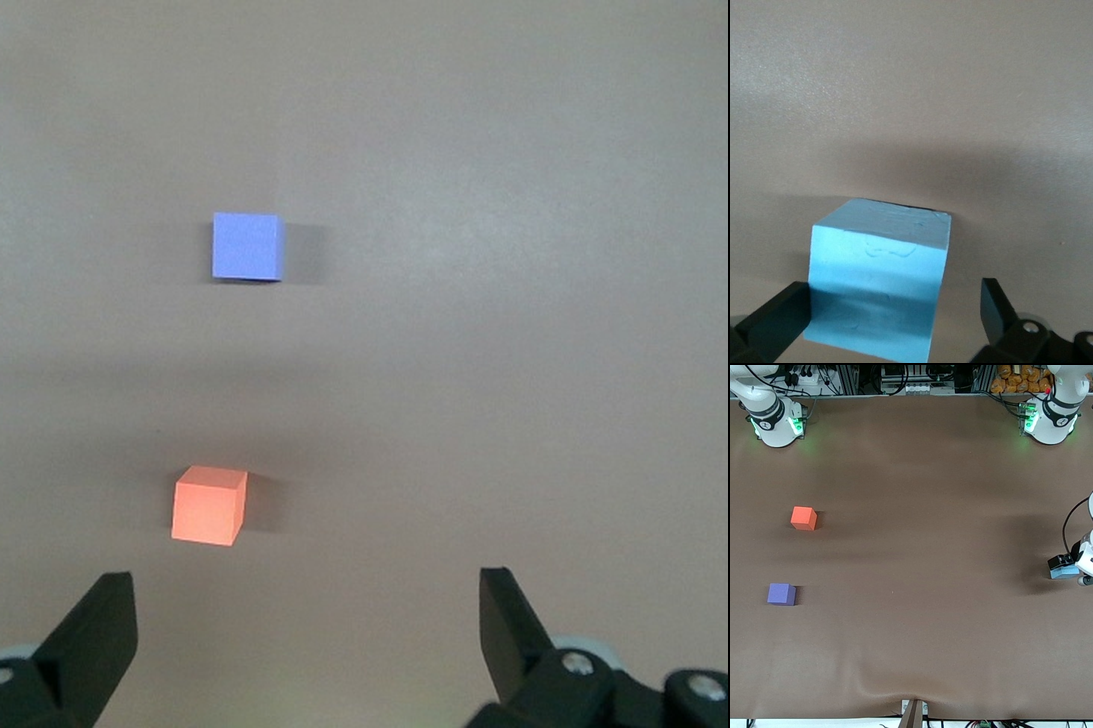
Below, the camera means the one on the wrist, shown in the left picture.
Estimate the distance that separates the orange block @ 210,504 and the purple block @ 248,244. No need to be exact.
approximately 26 centimetres

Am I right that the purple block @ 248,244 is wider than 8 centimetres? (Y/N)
N

